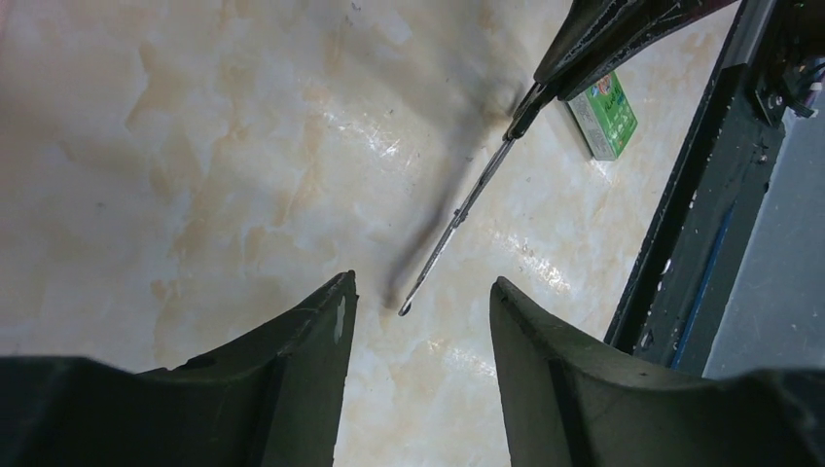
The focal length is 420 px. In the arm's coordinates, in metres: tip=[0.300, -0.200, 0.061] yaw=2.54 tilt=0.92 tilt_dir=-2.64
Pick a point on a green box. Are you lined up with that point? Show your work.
Green box: at (599, 106)
Spot straight below the gripper: (363, 268)
Error right in the picture ≈ 0.144 m
Error up in the picture ≈ 0.087 m
Picture right, in the arm's axes = (cos(yaw), sin(yaw)) = (cos(2.54), sin(2.54)) = (-0.824, 0.566)
Picture up, in the arm's axes = (-sin(yaw), cos(yaw)) = (-0.566, -0.824)
Move = error right × picture right + error up × picture up = 0.144 × (-0.824, 0.566) + 0.087 × (-0.566, -0.824) = (-0.168, 0.010) m
Target = tip + move = (0.300, -0.200) + (-0.168, 0.010) = (0.132, -0.190) m
Distance to move = √((-0.168)² + 0.010²) = 0.168 m
Lined up (within 0.02 m)? 0.168 ≥ 0.02, so no
